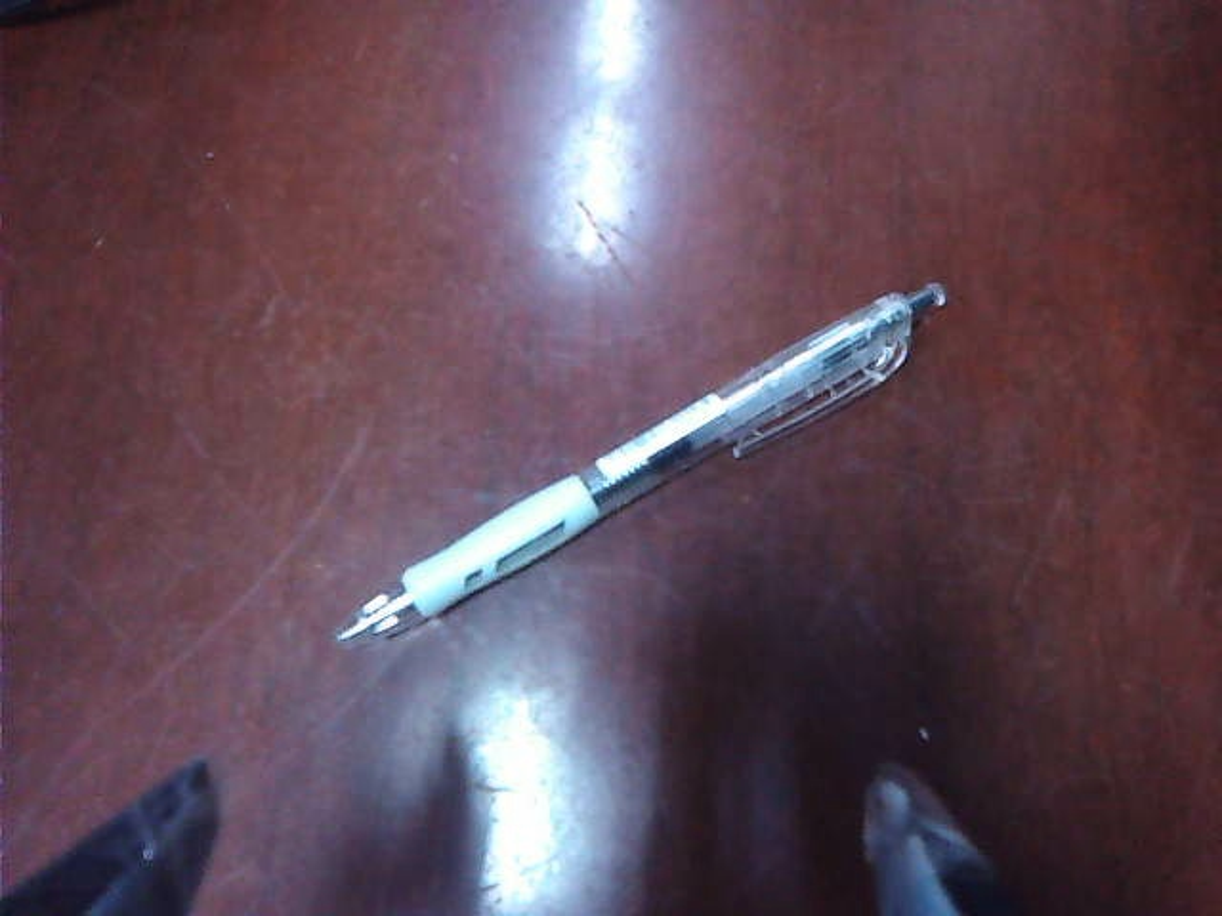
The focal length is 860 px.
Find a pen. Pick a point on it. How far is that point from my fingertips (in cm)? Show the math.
Where the fingertips would meet: at (542, 807), depth ≈ 9.5 cm
Pen: at (821, 373), depth ≈ 18.3 cm
Ahead = object depth - fingertip depth = 18.3 - 9.5 = 8.8 cm
Right of the fingertips ≈ 5.0 cm
Down from the fingertips ≈ -5.6 cm
Total distance = sqrt(ahead^2 + right^2 + down^2) = sqrt(8.8^2 + 5.0^2 + (-5.6)^2) = 11.6 cm
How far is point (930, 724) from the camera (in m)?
0.17
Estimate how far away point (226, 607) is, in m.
0.18
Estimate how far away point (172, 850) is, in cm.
8.1
